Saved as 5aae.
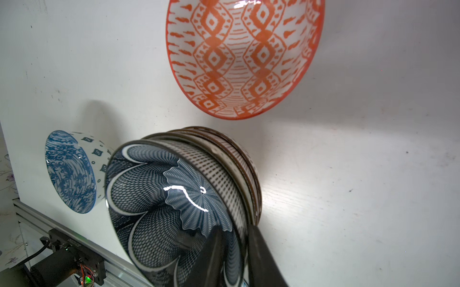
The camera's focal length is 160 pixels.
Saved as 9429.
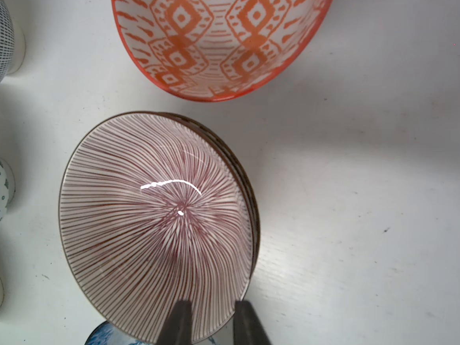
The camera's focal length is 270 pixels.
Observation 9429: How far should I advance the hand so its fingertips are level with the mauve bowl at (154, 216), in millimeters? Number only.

86

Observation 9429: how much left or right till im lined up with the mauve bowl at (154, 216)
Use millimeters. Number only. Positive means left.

36

